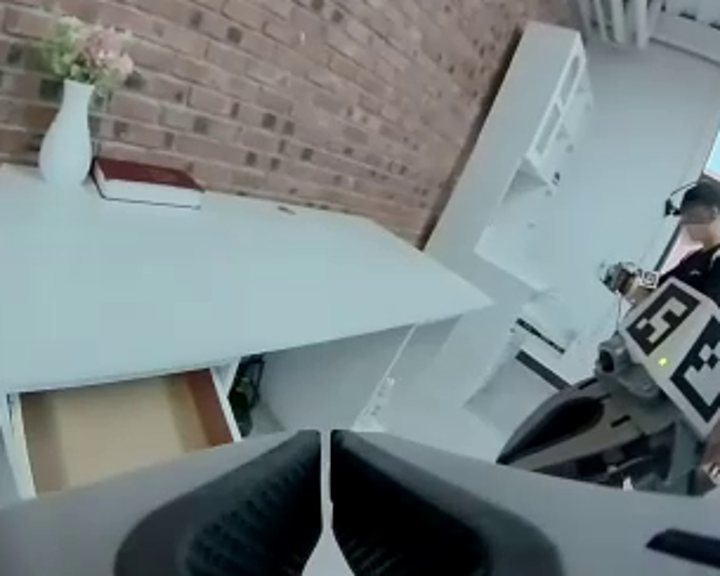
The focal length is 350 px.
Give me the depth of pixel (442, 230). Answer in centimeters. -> 190.6 centimeters
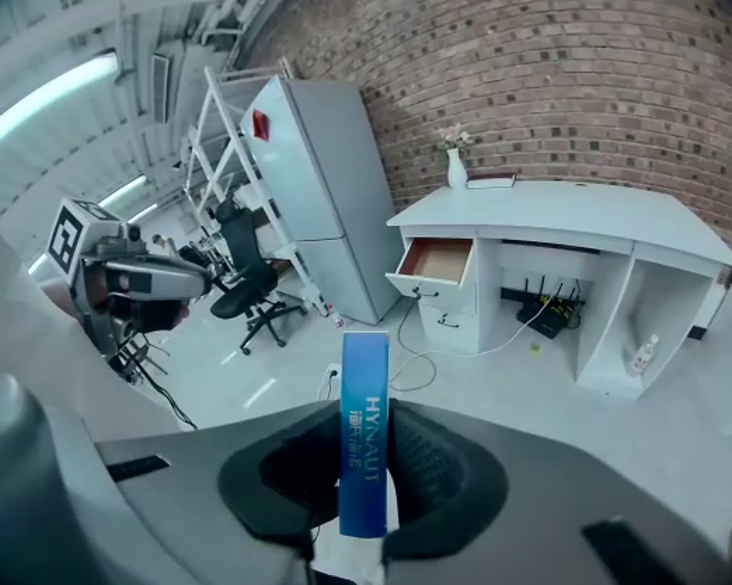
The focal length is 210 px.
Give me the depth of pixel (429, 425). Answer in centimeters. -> 7.9 centimeters
